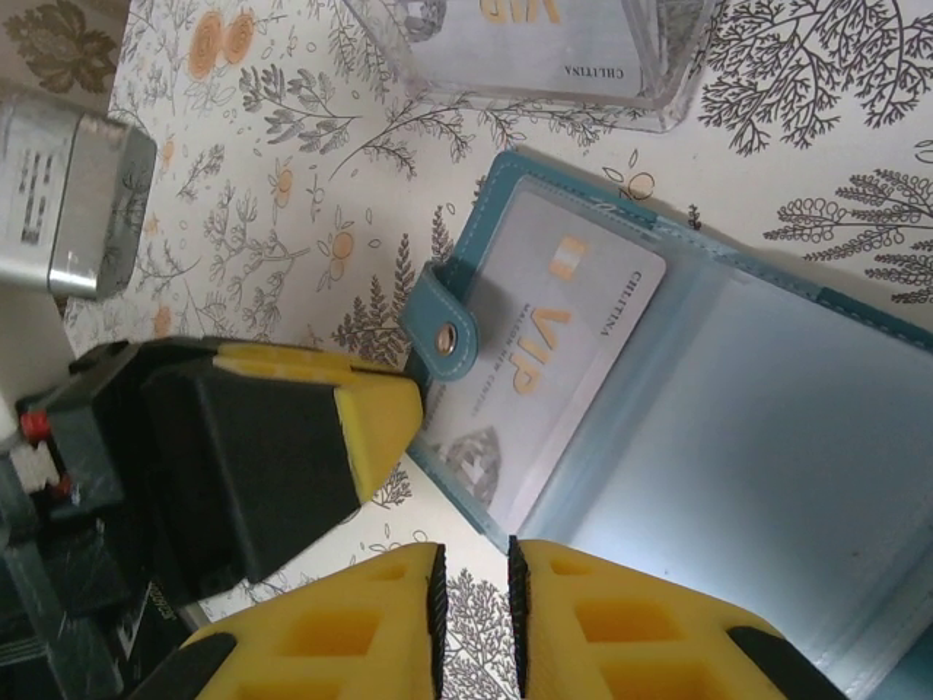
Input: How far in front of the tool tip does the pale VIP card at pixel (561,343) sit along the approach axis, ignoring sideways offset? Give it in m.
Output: 0.071 metres.
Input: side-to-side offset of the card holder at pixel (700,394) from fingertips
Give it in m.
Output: 0.051 metres right.
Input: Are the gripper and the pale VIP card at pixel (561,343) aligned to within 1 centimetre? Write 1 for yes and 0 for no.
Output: 0
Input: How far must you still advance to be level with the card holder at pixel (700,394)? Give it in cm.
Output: 4.3 centimetres.
